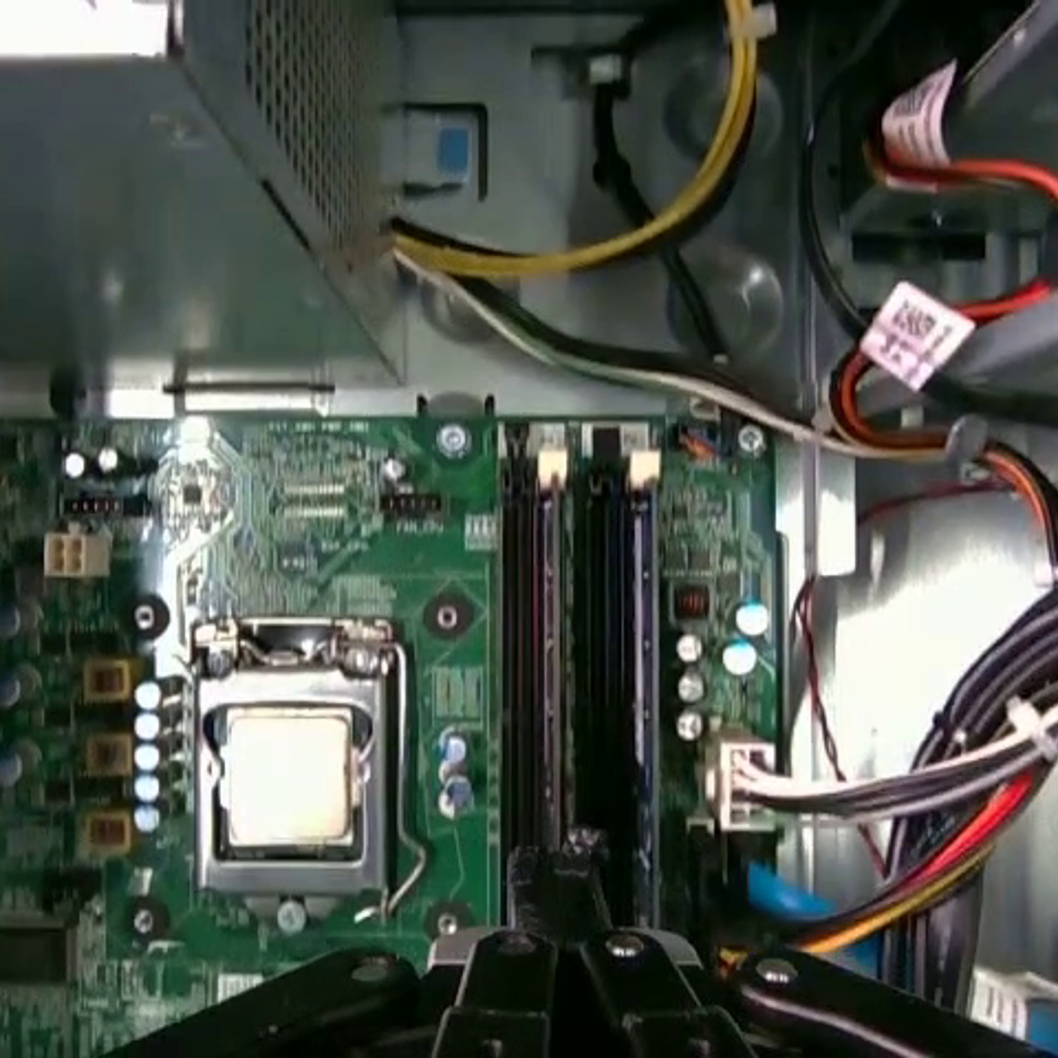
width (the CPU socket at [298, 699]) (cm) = 4.6
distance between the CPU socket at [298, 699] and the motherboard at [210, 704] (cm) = 2.1
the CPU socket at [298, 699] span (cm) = 6.6
